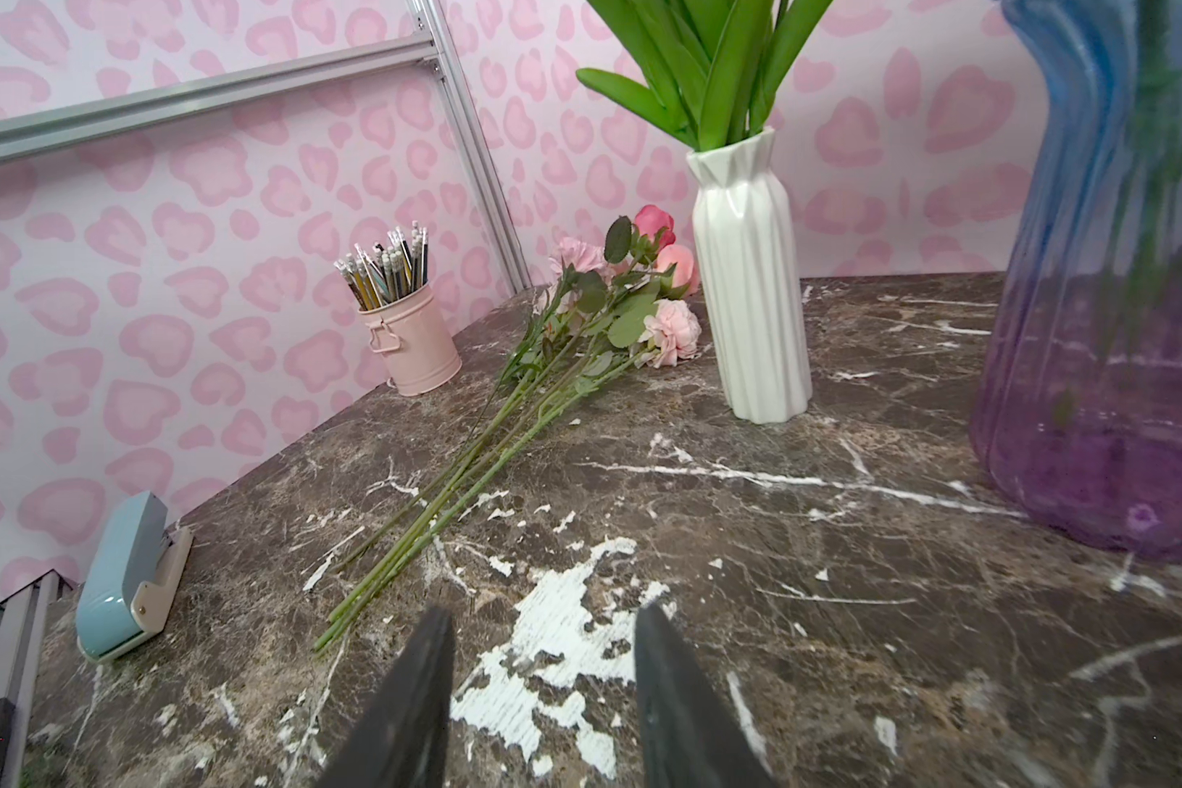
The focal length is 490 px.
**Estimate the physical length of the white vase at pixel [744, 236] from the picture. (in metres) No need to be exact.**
0.18

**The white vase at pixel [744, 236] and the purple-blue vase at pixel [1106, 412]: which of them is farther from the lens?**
white vase

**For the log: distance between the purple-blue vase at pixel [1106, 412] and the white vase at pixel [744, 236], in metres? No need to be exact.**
0.17

